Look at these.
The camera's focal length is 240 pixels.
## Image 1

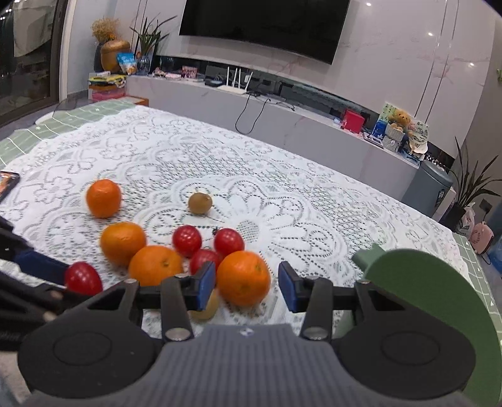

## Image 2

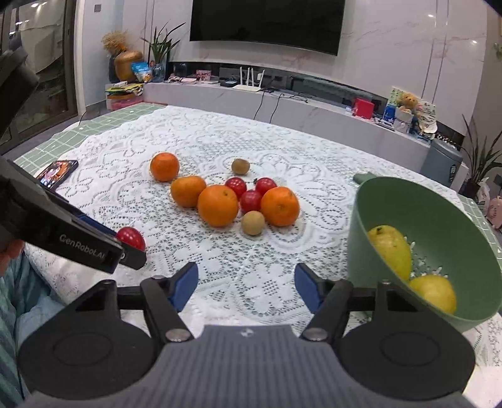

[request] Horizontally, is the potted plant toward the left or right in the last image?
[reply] left
